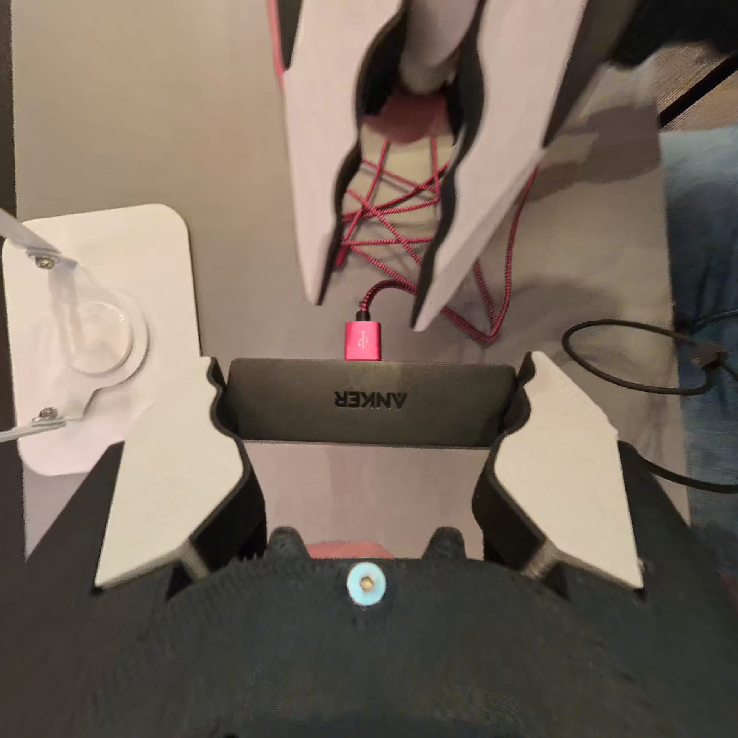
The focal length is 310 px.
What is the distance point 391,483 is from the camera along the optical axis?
0.268 m

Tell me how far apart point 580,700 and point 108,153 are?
0.427m

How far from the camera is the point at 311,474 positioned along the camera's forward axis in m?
0.270

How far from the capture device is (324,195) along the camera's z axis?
92 millimetres

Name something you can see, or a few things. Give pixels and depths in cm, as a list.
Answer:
- black hub [369,401]: 11.2 cm
- grey table [120,120]: 28.0 cm

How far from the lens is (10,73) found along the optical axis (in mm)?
283

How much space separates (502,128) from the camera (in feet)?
0.291

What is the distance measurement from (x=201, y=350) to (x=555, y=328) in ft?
1.013

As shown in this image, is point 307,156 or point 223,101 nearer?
point 307,156

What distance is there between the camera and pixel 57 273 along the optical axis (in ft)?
0.887

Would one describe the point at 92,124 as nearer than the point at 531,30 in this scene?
No

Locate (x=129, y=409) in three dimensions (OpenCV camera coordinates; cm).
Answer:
(-21.0, 3.6, 27.1)

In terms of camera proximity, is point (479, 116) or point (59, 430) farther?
point (59, 430)

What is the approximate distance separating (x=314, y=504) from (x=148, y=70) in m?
0.416

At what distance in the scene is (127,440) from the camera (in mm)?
80

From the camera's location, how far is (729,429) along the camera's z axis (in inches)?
11.63

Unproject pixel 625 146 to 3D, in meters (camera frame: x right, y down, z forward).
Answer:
(0.220, -0.191, 0.265)

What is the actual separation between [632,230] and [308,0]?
304mm
